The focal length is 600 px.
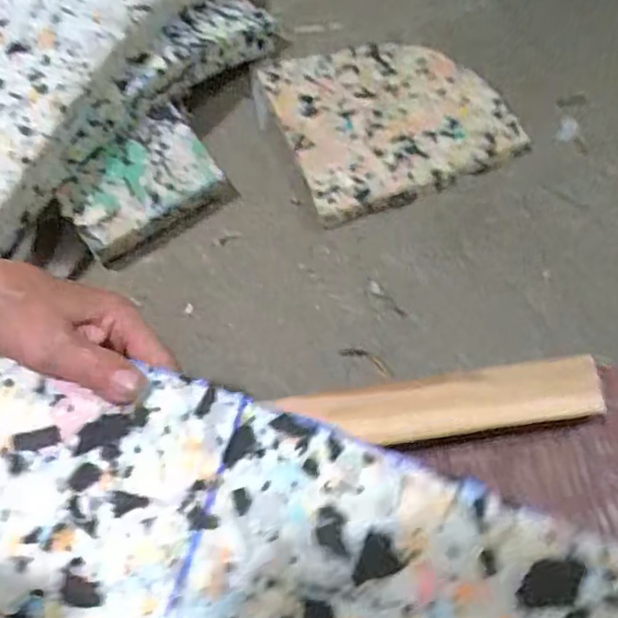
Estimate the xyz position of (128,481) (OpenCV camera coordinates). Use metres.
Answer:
(-0.092, 0.088, 0.303)

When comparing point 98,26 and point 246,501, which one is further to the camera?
point 98,26

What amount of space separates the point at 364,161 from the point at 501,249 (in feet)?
0.572

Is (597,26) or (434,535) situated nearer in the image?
(434,535)

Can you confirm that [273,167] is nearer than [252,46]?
Yes

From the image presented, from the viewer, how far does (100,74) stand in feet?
1.808

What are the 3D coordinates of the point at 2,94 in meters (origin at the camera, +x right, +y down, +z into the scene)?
(-0.267, -0.187, 0.519)

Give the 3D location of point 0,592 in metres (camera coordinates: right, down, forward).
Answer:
(-0.144, 0.132, 0.279)

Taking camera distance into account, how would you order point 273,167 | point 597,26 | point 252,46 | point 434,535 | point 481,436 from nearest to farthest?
point 434,535, point 481,436, point 273,167, point 252,46, point 597,26

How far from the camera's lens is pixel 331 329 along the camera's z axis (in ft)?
1.849

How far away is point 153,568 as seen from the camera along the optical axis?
11.10 inches

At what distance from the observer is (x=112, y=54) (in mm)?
560

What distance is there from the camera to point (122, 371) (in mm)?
321

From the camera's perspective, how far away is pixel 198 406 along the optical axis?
0.322m

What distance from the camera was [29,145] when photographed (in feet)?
1.666

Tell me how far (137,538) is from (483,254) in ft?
1.462

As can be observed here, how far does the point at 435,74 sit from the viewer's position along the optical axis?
713 millimetres

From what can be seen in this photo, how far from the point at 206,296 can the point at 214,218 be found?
0.096 m

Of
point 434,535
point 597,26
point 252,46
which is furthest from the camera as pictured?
point 597,26

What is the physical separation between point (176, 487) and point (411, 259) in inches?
14.75

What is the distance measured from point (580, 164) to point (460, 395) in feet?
1.188

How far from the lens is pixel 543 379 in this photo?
0.448m

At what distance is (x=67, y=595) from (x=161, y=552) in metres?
0.045
